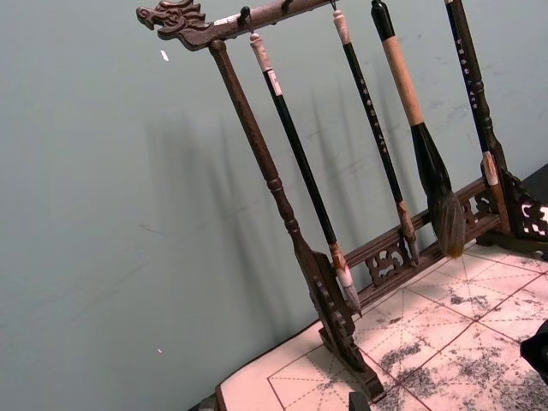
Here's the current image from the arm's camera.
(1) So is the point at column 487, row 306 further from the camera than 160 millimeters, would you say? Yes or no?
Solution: Yes.
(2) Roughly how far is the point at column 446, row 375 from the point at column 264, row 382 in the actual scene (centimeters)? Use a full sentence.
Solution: The point at column 446, row 375 and the point at column 264, row 382 are 16.2 centimeters apart.
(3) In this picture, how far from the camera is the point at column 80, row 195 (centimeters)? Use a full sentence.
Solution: The range from the camera to the point at column 80, row 195 is 33.7 centimeters.
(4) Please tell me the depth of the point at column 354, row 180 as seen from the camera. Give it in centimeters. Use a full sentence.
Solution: The estimated depth of the point at column 354, row 180 from the camera is 43.1 centimeters.
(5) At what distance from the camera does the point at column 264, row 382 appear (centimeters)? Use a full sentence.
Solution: The camera is separated from the point at column 264, row 382 by 32.3 centimeters.
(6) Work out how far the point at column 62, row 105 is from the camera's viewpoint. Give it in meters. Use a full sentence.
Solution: The camera sees the point at column 62, row 105 at a depth of 0.322 meters.
